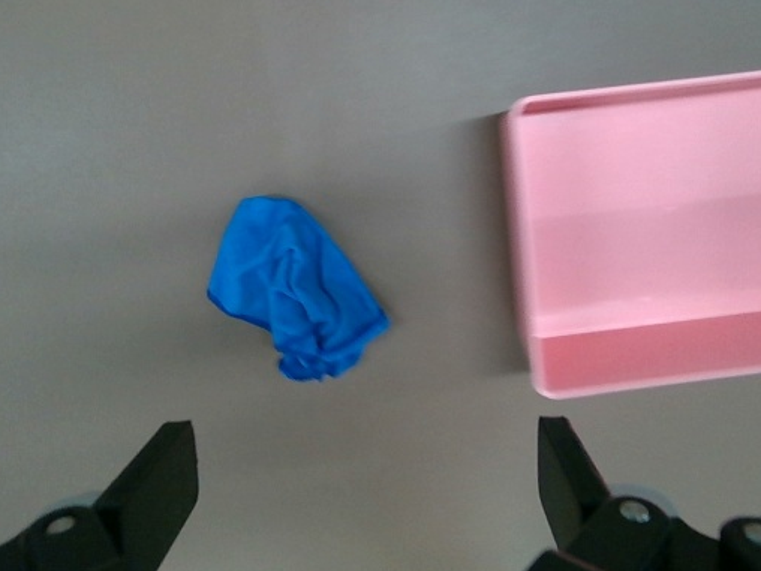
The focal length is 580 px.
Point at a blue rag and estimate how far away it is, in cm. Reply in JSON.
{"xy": [280, 276], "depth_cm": 50.9}
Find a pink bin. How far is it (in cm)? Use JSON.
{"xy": [697, 219], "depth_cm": 53.7}
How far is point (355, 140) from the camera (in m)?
0.524
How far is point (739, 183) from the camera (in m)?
0.532
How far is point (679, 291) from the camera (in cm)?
55.0
